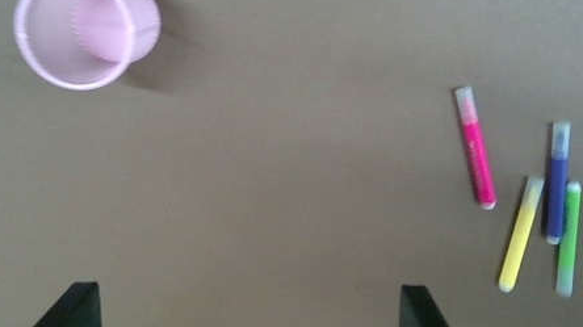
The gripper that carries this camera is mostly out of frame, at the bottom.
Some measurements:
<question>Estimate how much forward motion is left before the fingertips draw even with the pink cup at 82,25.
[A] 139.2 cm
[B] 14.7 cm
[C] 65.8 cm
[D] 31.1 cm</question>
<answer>[D]</answer>
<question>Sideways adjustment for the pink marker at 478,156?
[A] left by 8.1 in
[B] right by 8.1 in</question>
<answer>[B]</answer>
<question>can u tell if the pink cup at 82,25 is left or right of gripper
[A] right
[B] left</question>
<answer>[B]</answer>
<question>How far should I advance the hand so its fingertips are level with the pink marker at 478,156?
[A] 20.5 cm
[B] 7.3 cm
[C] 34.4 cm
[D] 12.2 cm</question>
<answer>[C]</answer>
